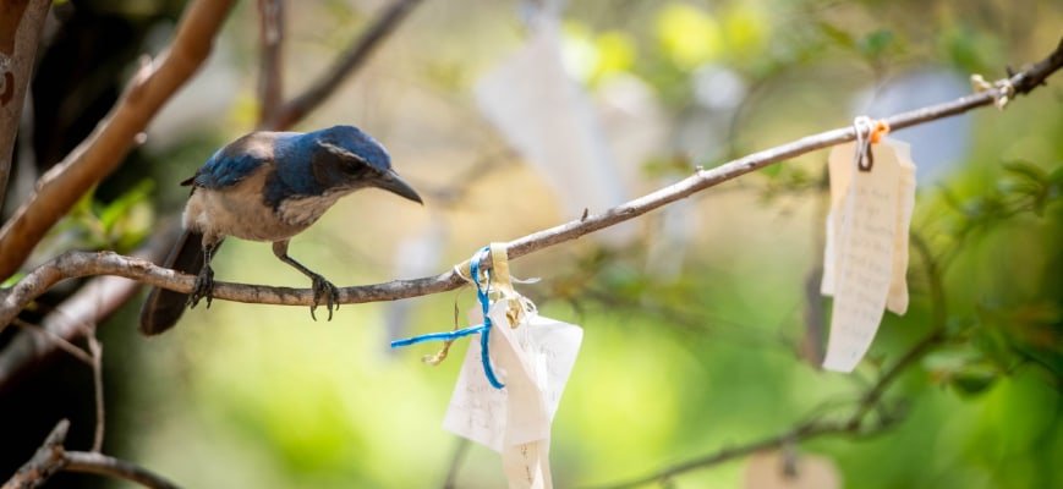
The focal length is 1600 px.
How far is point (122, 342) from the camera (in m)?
1.259
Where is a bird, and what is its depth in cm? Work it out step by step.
Pixel: (267, 205)
Edges: (140, 316), (372, 137)
Apparent span = √((372 - 140)² + (316 - 137)²) = 293 px
Real span ≈ 17.4 cm
Depth = focal length × real span / apparent span = 1600 × 17.4 / 293 = 95.0 cm
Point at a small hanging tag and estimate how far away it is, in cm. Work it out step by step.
Pixel: (865, 245)
Edges: (850, 369), (885, 139)
Apparent span = √((885 - 850)² + (369 - 139)²) = 233 px
Real span ≈ 12.6 cm
Depth = focal length × real span / apparent span = 1600 × 12.6 / 233 = 86.5 cm
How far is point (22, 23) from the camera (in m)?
0.791
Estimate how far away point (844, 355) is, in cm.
85.4
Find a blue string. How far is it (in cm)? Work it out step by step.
Pixel: (469, 330)
Edges: (486, 247), (487, 380)
Apparent span = √((487 - 486)² + (380 - 247)²) = 133 px
Real span ≈ 6.7 cm
Depth = focal length × real span / apparent span = 1600 × 6.7 / 133 = 80.6 cm
